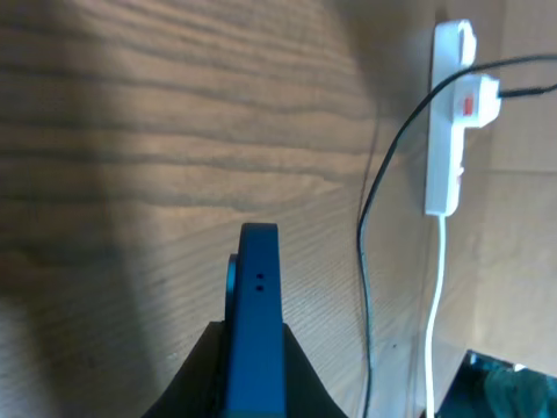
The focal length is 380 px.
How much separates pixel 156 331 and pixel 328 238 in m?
0.15

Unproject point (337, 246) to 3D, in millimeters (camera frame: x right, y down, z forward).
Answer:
(42, 28, 279)

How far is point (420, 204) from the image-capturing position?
43.6cm

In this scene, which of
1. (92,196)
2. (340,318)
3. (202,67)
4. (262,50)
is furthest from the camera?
(340,318)

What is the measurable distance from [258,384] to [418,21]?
39.7 cm

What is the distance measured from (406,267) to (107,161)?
1.182 feet

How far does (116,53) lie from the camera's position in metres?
0.13

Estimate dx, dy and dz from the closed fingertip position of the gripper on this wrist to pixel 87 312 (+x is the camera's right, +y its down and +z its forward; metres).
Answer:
(-0.060, 0.003, 0.033)

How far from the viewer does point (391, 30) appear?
12.60 inches

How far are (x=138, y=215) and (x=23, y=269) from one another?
43mm

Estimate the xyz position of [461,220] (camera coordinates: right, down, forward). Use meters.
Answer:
(0.286, 0.017, 0.610)

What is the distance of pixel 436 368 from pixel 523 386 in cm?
68.8

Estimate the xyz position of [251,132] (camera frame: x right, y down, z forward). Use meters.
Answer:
(-0.014, -0.038, 0.188)

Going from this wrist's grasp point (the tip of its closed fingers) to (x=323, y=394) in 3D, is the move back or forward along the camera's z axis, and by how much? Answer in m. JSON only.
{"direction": "back", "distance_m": 0.034}

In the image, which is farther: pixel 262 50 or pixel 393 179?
pixel 393 179

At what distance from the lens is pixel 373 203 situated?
1.068 ft

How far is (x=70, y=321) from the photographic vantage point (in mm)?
123

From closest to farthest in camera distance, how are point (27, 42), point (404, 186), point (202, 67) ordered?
point (27, 42) → point (202, 67) → point (404, 186)

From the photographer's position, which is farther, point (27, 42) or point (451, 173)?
point (451, 173)

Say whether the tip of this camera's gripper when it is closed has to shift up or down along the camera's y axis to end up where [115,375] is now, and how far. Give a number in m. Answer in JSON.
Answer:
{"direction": "down", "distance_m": 0.030}

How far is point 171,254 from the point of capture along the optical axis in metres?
0.15

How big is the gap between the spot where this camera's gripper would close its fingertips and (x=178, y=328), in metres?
0.08

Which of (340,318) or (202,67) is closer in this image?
(202,67)

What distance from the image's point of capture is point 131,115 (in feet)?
0.44

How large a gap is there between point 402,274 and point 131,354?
0.33m

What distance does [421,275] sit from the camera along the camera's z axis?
18.61 inches

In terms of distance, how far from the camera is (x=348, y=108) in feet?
0.89
